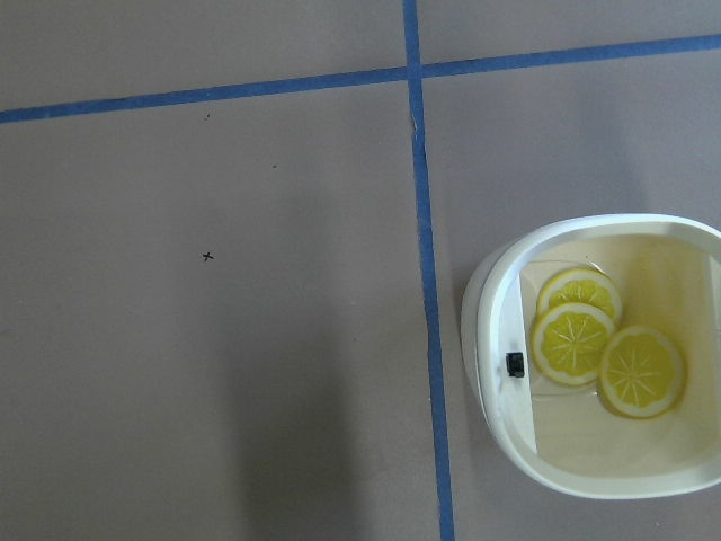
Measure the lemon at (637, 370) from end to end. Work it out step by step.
Physical size: about 5.6 cm
Opposite edges: (609, 342), (672, 404)
Size in the image = sqrt((672 - 609)^2 + (404 - 342)^2) = 88 px
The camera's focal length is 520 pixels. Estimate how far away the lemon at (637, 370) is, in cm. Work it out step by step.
Depth = focal length * physical size / size in the image = 520 * 5.6 / 88 = 33.1 cm
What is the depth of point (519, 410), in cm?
25.3
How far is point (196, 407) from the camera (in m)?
0.399
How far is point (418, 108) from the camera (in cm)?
38.8
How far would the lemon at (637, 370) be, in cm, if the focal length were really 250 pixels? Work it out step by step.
Depth = focal length * physical size / size in the image = 250 * 5.6 / 88 = 15.9 cm
